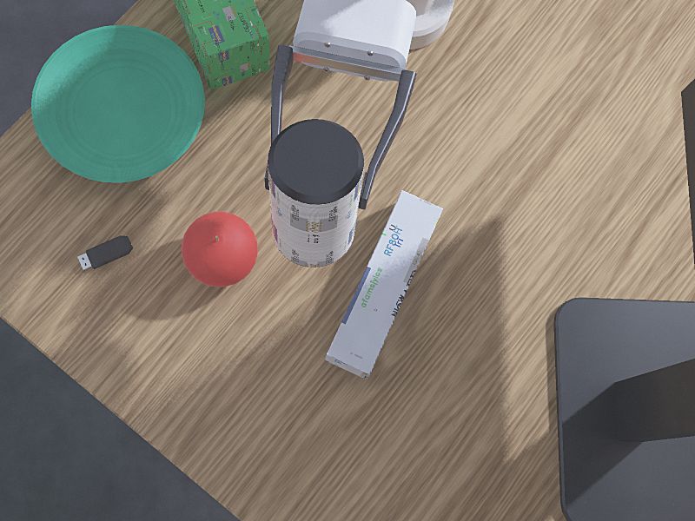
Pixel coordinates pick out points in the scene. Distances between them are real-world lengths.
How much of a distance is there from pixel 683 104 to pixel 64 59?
1.922 ft

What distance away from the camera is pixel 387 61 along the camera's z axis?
0.695 meters

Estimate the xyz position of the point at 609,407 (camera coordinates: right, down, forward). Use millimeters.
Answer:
(248, 140, 839)

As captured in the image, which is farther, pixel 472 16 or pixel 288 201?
pixel 472 16

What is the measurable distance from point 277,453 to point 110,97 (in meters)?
0.388

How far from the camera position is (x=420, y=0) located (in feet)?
2.843

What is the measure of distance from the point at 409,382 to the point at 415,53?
344mm

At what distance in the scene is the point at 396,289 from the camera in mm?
821

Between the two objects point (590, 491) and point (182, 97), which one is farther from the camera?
point (182, 97)

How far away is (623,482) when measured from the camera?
82.3 centimetres

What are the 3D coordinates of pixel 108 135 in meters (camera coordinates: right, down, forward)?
(-0.236, -0.124, 0.874)

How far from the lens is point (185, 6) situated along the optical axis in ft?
2.751

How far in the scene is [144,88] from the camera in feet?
2.917

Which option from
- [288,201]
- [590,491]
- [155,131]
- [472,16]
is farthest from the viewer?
[472,16]

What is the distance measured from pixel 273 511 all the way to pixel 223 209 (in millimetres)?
290

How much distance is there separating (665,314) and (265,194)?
40.9 centimetres

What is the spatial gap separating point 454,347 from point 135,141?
373mm

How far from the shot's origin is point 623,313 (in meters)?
0.862

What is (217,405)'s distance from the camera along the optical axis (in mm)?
822

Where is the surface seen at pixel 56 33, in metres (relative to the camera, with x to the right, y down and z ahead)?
(-0.580, -0.453, 1.766)

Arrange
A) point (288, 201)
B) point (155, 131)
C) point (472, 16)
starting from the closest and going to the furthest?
point (288, 201)
point (155, 131)
point (472, 16)

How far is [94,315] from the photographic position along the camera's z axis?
0.834 meters

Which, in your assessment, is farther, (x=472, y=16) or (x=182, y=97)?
(x=472, y=16)
